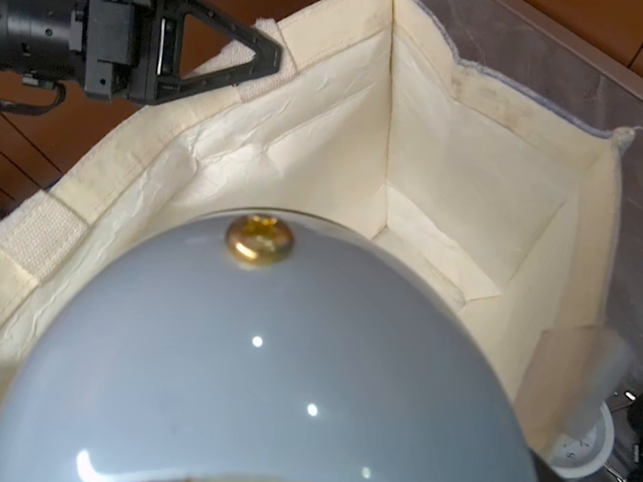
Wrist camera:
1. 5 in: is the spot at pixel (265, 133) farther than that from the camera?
yes
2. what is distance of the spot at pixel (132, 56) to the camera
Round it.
around 9 in
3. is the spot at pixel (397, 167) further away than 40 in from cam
no
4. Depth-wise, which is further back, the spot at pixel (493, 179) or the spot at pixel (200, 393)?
the spot at pixel (493, 179)
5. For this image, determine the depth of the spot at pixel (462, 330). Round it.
around 3 in
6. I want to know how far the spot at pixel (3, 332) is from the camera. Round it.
around 9 in
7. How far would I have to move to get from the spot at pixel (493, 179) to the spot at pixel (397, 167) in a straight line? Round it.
around 4 in
